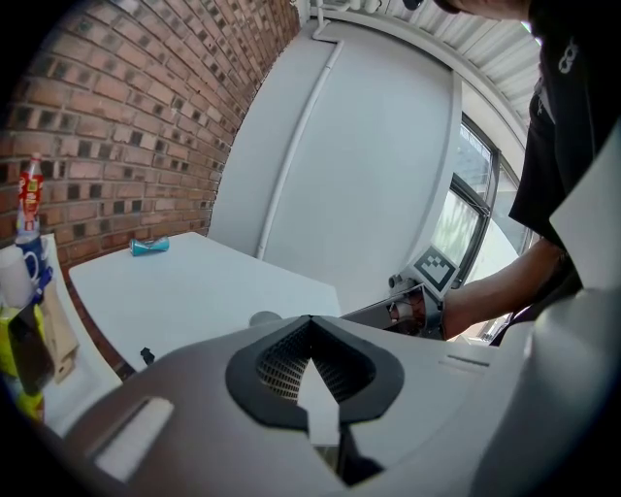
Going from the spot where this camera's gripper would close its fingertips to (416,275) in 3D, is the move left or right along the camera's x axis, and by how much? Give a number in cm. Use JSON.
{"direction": "right", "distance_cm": 13.2}

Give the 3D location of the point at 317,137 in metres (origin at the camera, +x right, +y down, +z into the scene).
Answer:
(0.039, -0.628, 0.726)

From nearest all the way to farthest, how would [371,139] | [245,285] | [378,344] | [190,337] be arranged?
[378,344], [190,337], [245,285], [371,139]

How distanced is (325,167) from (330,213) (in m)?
0.262

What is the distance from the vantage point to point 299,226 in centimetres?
84.4

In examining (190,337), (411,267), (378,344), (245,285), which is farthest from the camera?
(245,285)

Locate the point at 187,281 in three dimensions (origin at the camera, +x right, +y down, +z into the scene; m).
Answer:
(-0.361, 0.101, 0.350)

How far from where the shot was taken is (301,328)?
0.093m

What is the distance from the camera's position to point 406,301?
16.6 centimetres

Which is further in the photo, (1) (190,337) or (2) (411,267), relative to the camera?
(1) (190,337)

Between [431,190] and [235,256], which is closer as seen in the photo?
[235,256]

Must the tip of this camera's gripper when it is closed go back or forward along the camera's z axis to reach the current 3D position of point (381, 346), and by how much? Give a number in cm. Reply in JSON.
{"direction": "back", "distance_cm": 4.8}

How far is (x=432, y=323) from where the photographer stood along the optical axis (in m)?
0.142

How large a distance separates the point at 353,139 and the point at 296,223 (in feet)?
1.968

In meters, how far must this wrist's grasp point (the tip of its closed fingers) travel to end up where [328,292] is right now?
0.541

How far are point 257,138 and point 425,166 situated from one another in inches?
41.33

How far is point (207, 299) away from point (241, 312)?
9.8cm

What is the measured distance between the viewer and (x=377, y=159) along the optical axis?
732 millimetres

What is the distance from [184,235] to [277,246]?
50.9 centimetres

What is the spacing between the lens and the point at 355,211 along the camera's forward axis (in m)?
0.805

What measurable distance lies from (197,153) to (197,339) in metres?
0.787

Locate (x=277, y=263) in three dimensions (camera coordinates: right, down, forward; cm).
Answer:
(-20.7, 10.7, 90.4)

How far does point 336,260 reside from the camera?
87.5 centimetres

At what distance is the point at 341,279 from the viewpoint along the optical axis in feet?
2.949

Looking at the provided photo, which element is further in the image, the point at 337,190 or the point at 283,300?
the point at 337,190

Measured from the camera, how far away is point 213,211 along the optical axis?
2.793 ft

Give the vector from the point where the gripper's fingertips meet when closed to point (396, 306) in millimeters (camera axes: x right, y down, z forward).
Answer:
(102, 24, 56)
